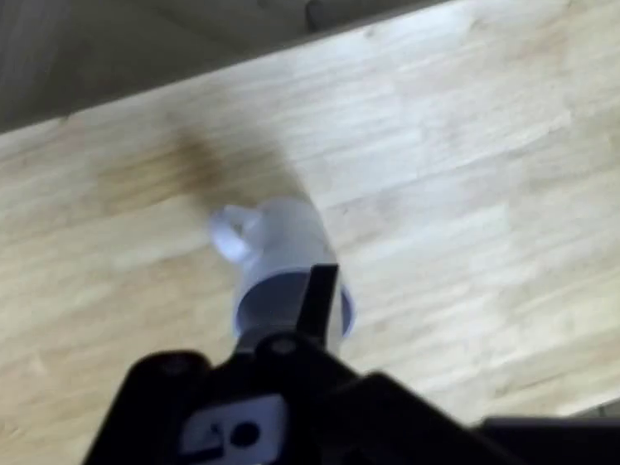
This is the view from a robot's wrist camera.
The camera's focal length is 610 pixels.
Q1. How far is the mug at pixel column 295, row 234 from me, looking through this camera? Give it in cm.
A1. approx. 44.7 cm

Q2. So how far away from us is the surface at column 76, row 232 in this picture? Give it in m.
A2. approx. 0.518 m

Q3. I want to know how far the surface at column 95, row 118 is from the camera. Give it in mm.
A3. approx. 473 mm

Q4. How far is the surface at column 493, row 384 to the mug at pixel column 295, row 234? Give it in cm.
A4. approx. 34.6 cm

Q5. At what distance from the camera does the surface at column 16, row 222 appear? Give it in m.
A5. approx. 0.509 m

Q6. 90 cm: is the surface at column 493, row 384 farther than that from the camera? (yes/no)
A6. no

